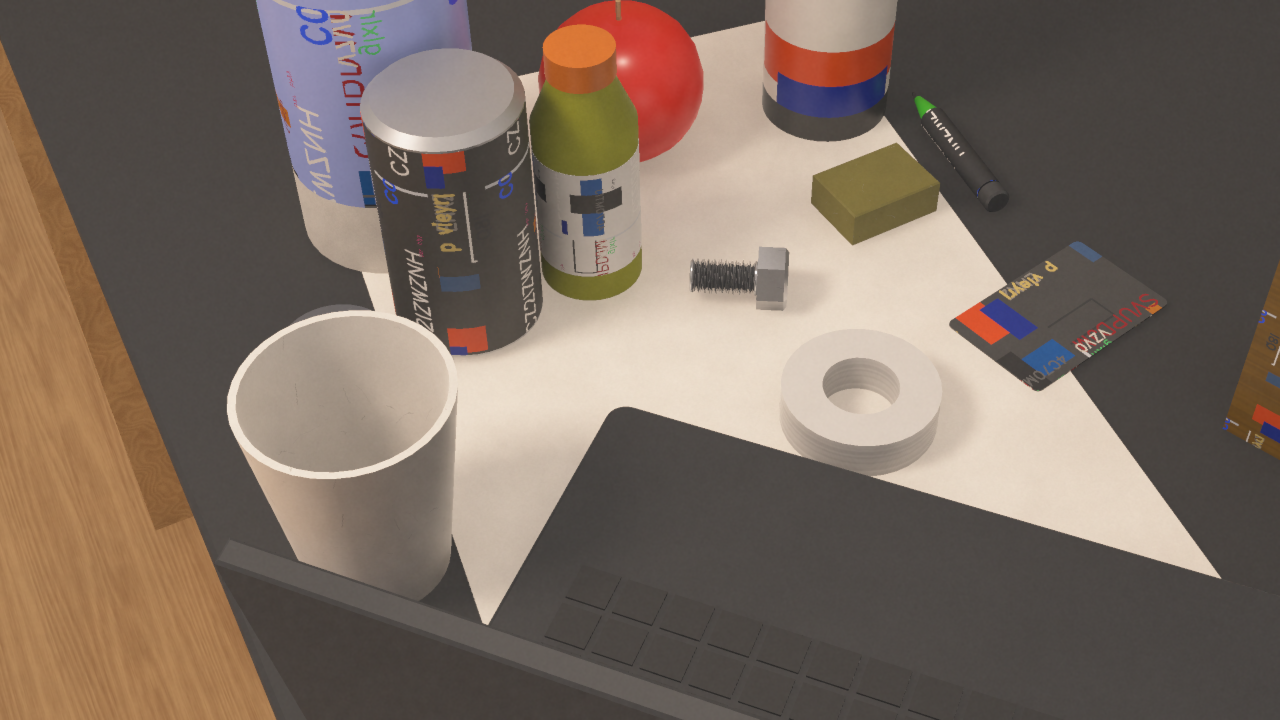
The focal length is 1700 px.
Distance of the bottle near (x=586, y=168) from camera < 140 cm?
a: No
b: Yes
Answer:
b
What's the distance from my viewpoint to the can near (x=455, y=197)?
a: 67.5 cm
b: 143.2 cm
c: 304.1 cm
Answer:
a
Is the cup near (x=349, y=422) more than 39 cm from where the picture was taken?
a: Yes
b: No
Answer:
a
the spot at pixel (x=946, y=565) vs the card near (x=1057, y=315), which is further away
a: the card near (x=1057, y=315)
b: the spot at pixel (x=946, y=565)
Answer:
a
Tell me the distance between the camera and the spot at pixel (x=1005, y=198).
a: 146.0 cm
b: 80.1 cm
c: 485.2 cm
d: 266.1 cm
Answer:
b
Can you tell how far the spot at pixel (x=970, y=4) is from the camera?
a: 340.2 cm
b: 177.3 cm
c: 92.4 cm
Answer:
c
